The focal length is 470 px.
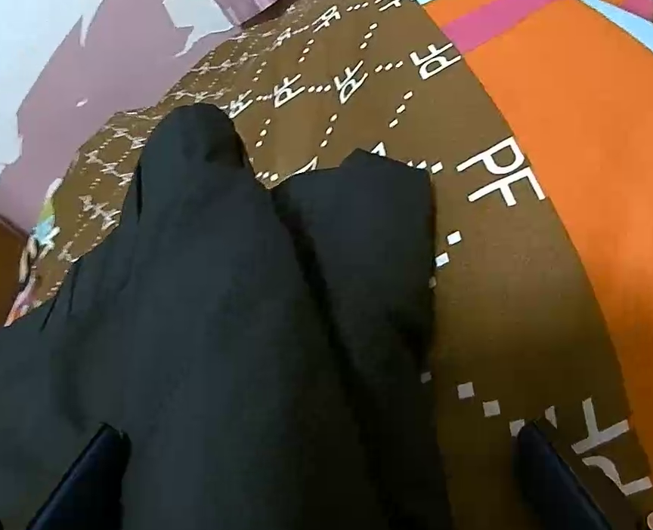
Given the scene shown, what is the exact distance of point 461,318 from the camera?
0.427 feet

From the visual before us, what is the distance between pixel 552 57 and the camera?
165mm

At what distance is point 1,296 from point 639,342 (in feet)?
4.511

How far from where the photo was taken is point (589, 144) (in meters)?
0.133

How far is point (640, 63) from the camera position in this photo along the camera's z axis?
13.5cm

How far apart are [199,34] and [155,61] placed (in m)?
0.125

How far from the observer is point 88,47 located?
2.956ft

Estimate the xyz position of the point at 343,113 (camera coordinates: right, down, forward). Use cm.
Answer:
(1.0, -8.9, 26.3)

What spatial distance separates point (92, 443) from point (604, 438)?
0.391 feet

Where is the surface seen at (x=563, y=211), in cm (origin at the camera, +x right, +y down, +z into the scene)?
(7.1, -1.7, 12.7)

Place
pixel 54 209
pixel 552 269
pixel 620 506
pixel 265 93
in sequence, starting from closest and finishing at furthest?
1. pixel 620 506
2. pixel 552 269
3. pixel 265 93
4. pixel 54 209

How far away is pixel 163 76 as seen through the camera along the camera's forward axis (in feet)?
3.178

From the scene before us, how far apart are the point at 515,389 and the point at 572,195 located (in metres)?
0.063

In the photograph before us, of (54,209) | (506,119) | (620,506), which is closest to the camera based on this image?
(620,506)

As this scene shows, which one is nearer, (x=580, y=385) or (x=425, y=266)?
(x=580, y=385)

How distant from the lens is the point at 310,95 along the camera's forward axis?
301mm

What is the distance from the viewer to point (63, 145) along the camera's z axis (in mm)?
1072

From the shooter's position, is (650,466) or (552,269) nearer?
(650,466)

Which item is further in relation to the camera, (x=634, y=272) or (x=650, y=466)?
(x=634, y=272)

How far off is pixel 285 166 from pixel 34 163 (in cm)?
115.8

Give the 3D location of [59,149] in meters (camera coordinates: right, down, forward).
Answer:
(-0.715, -0.321, 1.078)

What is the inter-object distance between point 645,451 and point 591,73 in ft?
0.453

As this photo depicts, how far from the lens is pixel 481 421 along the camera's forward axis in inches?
4.32
